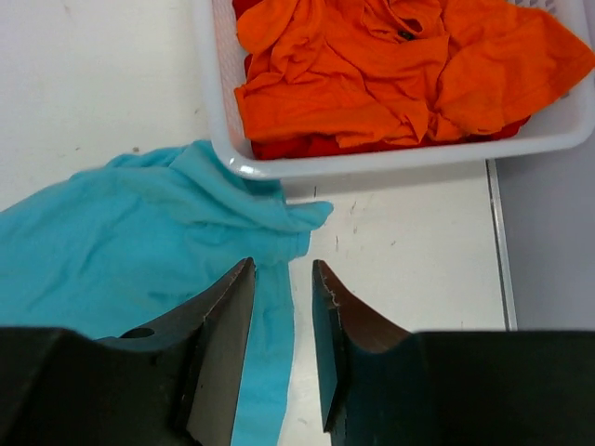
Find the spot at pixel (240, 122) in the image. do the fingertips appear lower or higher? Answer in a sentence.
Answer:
In the image, the fingertips appear lower than the spot at pixel (240, 122).
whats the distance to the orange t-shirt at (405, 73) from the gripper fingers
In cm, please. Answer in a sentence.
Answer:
From the fingertips, the distance to the orange t-shirt at (405, 73) comes to 31.0 cm.
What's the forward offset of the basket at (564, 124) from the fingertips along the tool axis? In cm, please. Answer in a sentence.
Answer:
Counting only the direction the gripper points, the basket at (564, 124) is ahead of the jaw tips by 21.0 cm.
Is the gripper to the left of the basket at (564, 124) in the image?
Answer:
yep
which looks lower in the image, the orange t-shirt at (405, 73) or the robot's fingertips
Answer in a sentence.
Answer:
The robot's fingertips are lower in the image.
